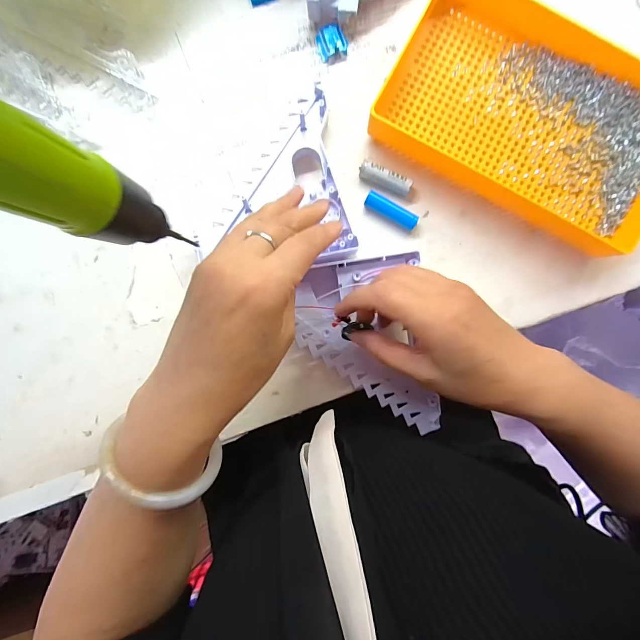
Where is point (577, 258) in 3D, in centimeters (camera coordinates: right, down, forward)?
(23.9, -5.7, 32.6)

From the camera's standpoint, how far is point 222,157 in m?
0.318

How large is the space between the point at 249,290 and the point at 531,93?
1.036 feet

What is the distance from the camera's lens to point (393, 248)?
1.069 feet

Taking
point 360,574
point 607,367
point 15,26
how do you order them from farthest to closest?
point 607,367, point 15,26, point 360,574

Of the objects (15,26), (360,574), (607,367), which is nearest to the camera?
(360,574)

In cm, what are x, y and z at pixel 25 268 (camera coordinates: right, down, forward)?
(-26.4, -4.7, 31.6)

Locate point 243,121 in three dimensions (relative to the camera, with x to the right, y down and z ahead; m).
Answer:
(-0.068, -0.178, 0.317)

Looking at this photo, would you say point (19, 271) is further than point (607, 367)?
No

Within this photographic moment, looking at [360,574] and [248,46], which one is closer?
[360,574]

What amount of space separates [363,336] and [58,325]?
0.889 ft

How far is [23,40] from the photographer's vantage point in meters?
0.304

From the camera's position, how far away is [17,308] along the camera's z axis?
314 millimetres

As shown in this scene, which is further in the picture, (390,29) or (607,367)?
(607,367)

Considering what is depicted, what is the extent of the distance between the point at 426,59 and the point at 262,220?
0.230m

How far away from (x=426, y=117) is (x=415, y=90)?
25 mm

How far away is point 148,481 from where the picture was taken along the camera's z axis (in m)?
0.196

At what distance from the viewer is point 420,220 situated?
32.3 centimetres

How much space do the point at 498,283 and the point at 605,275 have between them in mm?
96

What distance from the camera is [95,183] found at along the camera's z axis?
0.131 m

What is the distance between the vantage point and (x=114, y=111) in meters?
0.311

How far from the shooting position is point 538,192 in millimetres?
313

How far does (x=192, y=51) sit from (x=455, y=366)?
1.141 feet
